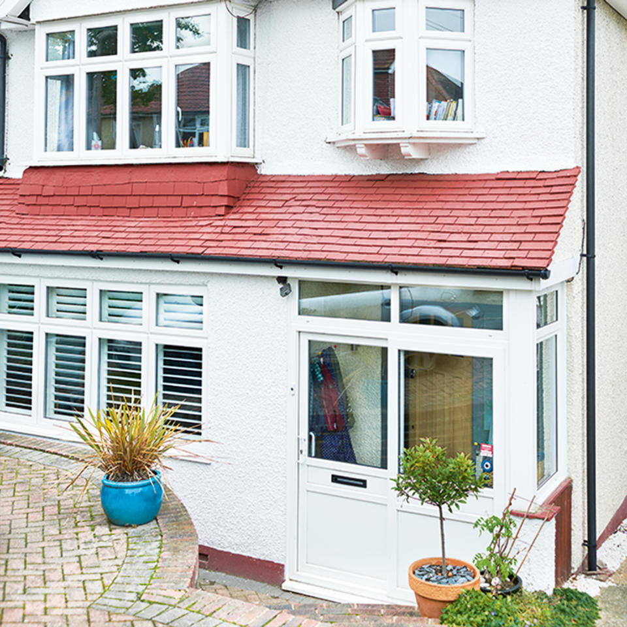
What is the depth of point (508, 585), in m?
6.668
